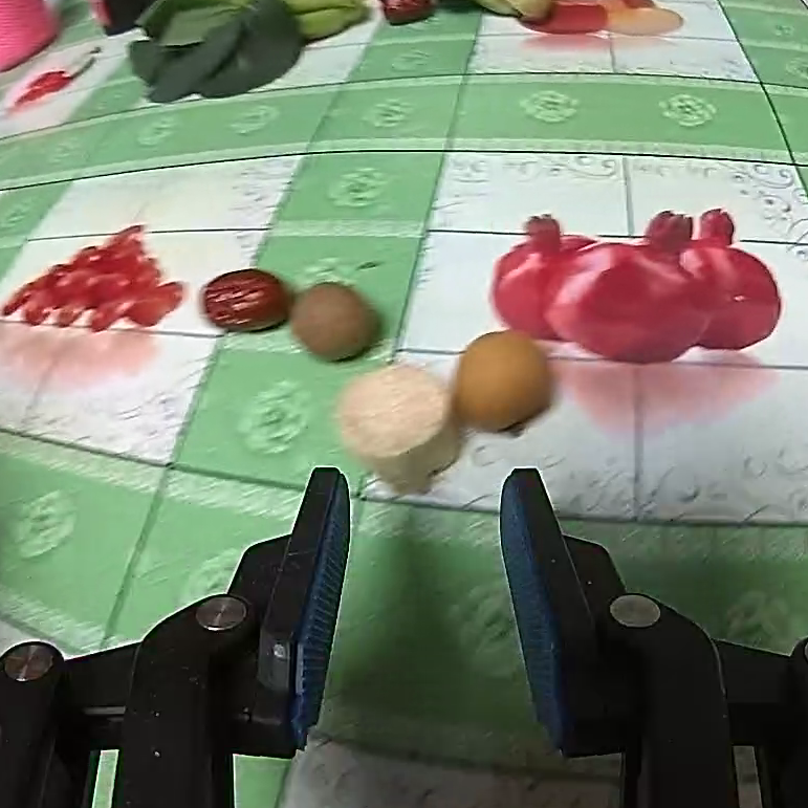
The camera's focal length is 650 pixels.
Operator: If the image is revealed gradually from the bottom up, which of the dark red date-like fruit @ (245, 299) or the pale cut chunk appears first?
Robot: The pale cut chunk
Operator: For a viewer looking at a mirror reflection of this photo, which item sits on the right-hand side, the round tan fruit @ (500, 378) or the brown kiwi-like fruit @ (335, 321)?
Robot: The brown kiwi-like fruit
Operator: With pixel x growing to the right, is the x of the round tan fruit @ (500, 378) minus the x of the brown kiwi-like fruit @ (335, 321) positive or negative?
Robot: Positive
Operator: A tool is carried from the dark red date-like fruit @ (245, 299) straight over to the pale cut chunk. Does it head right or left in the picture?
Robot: Right
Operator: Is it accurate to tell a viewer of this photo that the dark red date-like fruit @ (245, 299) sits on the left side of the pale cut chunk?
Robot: Yes
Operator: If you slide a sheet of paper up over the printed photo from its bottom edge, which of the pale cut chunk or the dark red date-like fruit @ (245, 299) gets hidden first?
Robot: The pale cut chunk
